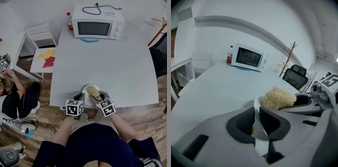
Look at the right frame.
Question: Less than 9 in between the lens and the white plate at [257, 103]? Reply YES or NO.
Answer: YES.

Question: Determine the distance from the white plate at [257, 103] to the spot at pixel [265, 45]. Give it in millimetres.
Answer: 1167 mm.

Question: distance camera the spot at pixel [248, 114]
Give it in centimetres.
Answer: 7.6 cm.

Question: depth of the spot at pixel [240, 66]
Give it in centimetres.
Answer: 53.2 cm.

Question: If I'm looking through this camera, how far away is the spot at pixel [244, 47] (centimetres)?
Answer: 44.0 cm.

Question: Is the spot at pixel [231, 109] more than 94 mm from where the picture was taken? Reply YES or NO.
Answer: YES.

